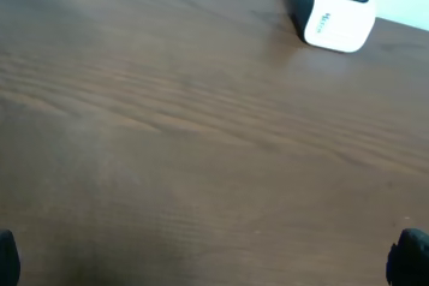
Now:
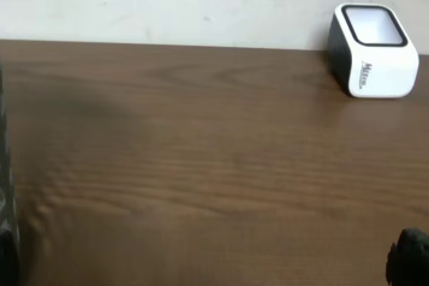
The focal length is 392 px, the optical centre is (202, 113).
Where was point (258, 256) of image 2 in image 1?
[191, 175]
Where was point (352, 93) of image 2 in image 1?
[306, 39]
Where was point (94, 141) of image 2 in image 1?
[36, 36]
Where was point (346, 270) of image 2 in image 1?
[270, 199]
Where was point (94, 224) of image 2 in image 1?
[27, 120]
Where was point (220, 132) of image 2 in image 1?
[171, 52]
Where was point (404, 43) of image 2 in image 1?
[365, 0]
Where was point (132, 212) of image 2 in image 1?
[70, 114]
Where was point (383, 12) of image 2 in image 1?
out of view
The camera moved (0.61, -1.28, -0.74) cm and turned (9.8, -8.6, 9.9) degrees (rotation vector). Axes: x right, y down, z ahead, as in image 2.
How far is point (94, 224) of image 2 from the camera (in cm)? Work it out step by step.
Same point in image 1: (27, 120)
Lens distortion: small
Corrected for the turn = (27, 120) rotated by (-9.8, 8.6, -9.9) degrees = (100, 210)
Parallax in y = 210 - 224 = -14 px
Pixels from centre = 210 - 113 = 97 px
Depth = (focal length · move down - pixels from centre · move ahead) / parallax = (392 · (-1.28) - 97 · (-0.74)) / (-14) = (-501.76 - (-71.78)) / (-14) = -429.98 / (-14) = 30.7 cm
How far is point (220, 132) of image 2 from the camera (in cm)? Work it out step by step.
Same point in image 1: (171, 52)
Lens distortion: small
Corrected for the turn = (171, 52) rotated by (-9.8, 8.6, -9.9) degrees = (226, 120)
Parallax in y = 120 - 132 = -12 px
Pixels from centre = 120 - 113 = 7 px
Depth = (focal length · move down - pixels from centre · move ahead) / parallax = (392 · (-1.28) - 7 · (-0.74)) / (-12) = (-501.76 - (-5.18)) / (-12) = -496.58 / (-12) = 41.4 cm
